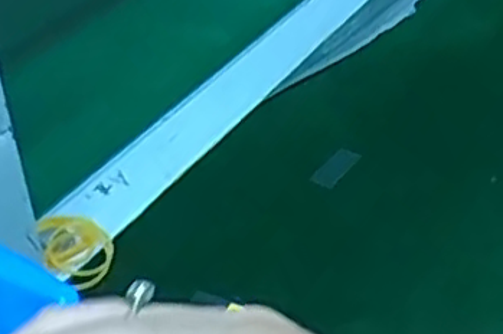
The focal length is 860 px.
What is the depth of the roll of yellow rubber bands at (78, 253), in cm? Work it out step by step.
Edge pixels: (42, 252), (114, 252)
Physical size: about 3.4 cm
Size in pixels = 114 - 42 = 72 px
Distance = focal length * physical size / size in pixels = 860 * 3.4 / 72 = 40.6 cm
